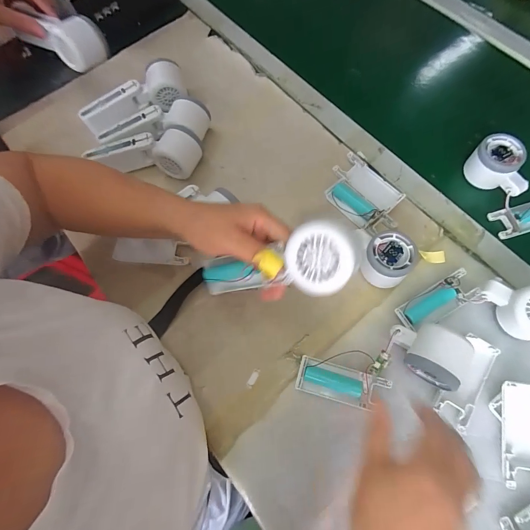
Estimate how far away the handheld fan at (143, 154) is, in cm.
47.1
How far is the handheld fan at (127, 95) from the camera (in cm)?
49.9
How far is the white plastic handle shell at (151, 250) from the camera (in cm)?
43.8
